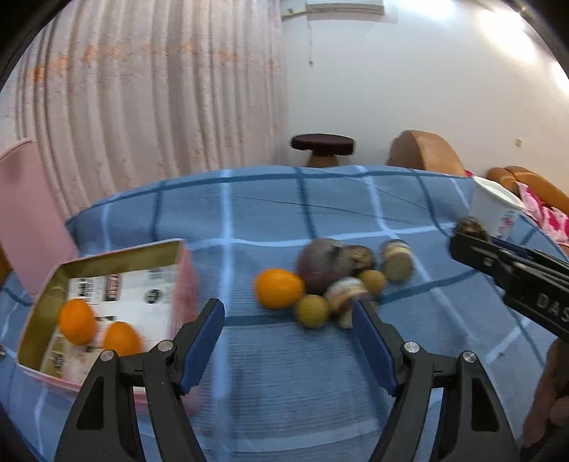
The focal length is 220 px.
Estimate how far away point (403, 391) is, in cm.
5.0
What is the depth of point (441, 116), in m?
1.62
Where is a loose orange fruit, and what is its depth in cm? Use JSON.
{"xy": [279, 293], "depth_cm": 17.2}
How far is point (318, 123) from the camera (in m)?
2.19
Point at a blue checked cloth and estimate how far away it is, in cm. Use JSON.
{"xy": [295, 384], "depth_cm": 12.9}
